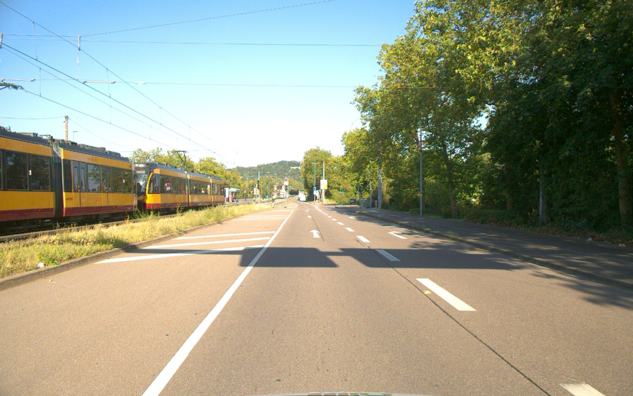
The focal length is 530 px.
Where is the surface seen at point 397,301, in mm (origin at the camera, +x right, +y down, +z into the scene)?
(1134, 1523, 7975)

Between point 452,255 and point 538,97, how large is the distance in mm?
5818

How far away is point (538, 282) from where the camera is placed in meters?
10.2

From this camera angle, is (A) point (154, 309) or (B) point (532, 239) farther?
(B) point (532, 239)

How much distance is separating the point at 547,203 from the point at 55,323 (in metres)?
20.3

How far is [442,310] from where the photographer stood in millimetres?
7302

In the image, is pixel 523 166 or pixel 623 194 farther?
pixel 523 166

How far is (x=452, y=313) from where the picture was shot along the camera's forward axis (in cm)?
718

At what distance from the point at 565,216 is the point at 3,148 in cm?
2111

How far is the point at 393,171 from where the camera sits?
56341 millimetres

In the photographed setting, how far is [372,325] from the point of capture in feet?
20.8

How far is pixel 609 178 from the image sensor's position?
17918mm

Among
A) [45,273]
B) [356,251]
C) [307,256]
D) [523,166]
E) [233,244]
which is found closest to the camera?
[45,273]

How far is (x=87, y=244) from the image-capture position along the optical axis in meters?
13.4

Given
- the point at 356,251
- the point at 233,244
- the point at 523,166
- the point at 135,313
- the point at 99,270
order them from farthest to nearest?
the point at 523,166 > the point at 233,244 > the point at 356,251 > the point at 99,270 > the point at 135,313

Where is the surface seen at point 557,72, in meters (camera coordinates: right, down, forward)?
(6.92, -3.41, 15.64)

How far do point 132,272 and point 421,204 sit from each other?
110ft

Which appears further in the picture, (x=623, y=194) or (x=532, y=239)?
(x=532, y=239)

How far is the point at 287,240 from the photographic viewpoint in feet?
62.2

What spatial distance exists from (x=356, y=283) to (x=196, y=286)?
283 cm

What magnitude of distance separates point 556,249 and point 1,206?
18.3 metres

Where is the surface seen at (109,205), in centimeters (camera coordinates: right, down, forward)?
(-1147, 53, 2874)

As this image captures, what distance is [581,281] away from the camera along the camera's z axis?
1038 centimetres
